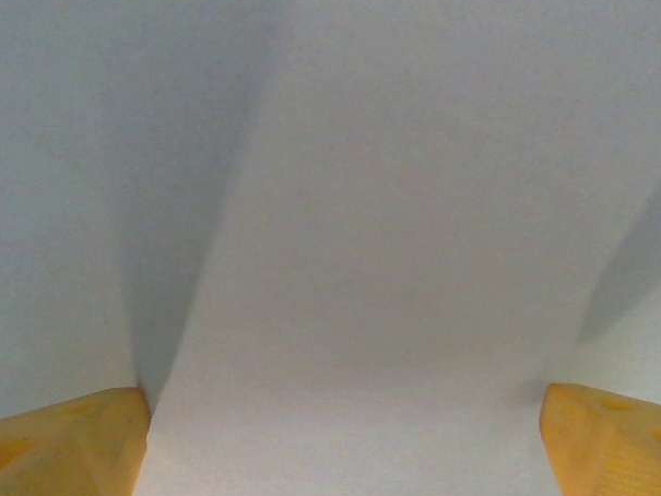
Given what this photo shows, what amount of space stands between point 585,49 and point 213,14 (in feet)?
0.203

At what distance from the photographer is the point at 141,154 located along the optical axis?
0.076 meters

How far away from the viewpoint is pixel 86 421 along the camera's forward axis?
7.5cm

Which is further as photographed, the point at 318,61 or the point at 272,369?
the point at 272,369

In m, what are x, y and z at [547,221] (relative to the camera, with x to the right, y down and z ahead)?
(0.042, -0.005, 0.082)

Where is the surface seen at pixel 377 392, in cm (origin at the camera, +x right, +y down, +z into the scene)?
(1.1, 3.2, 9.5)

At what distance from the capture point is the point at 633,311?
90mm

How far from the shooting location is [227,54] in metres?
0.070

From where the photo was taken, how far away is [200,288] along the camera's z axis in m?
0.085

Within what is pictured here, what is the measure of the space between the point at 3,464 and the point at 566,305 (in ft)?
0.357

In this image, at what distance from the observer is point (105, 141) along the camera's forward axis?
75 millimetres

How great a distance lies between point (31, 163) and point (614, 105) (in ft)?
0.341

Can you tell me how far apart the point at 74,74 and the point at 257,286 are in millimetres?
48

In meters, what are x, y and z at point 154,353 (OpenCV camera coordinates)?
(-0.037, 0.022, 0.090)

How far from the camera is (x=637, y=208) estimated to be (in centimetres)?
8.1

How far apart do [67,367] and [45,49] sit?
0.205ft

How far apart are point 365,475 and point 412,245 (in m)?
0.061

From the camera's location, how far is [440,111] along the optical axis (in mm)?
74

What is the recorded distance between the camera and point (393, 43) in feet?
0.231

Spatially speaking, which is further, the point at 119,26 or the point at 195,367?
the point at 195,367

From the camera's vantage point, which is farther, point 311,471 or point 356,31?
point 311,471
